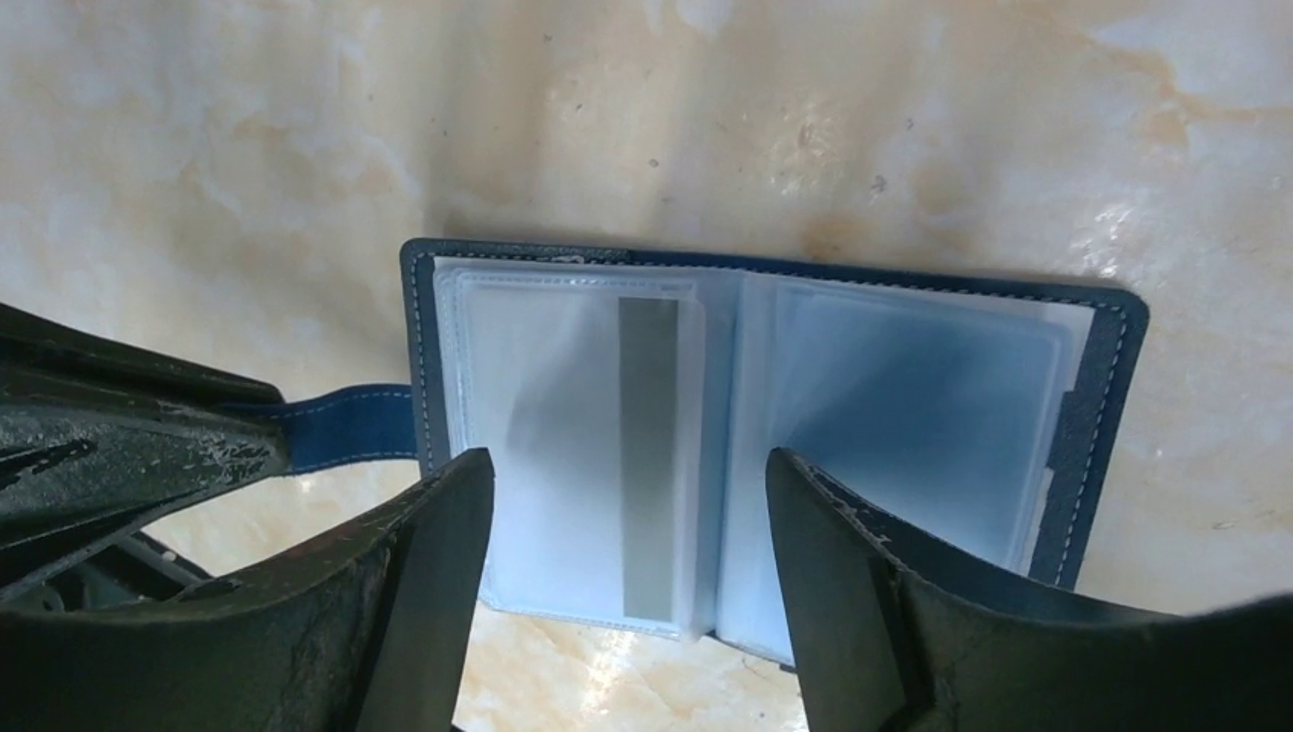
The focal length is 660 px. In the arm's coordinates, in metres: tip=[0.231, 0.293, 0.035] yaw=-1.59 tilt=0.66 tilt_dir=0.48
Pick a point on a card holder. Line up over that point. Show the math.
Card holder: at (621, 365)
Where the gripper would land: (636, 453)
Gap right in the image ≈ -0.003 m
Gap up in the image ≈ 0.021 m
Image right, in the arm's axes = (cos(yaw), sin(yaw)) = (cos(-1.59), sin(-1.59)) = (-0.019, -1.000)
Image up, in the arm's axes = (-sin(yaw), cos(yaw)) = (1.000, -0.019)
Move = gap right × image right + gap up × image up = -0.003 × (-0.019, -1.000) + 0.021 × (1.000, -0.019) = (0.021, 0.003) m
New position = tip + move = (0.231, 0.293) + (0.021, 0.003) = (0.252, 0.296) m
Length of the move = √(0.021² + 0.003²) = 0.021 m
Lined up already (within 0.02 m)? 0.021 ≥ 0.02, so no
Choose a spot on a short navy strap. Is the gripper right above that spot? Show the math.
Short navy strap: at (348, 427)
Where the gripper would land: (636, 453)
Gap right in the image ≈ -0.072 m
Gap up in the image ≈ 0.001 m
Image right, in the arm's axes = (cos(yaw), sin(yaw)) = (cos(-1.59), sin(-1.59)) = (-0.019, -1.000)
Image up, in the arm's axes = (-sin(yaw), cos(yaw)) = (1.000, -0.019)
Move = gap right × image right + gap up × image up = -0.072 × (-0.019, -1.000) + 0.001 × (1.000, -0.019) = (0.002, 0.072) m
New position = tip + move = (0.231, 0.293) + (0.002, 0.072) = (0.233, 0.365) m
Length of the move = √(0.002² + 0.072²) = 0.072 m
Lined up (within 0.02 m)? 0.072 ≥ 0.02, so no
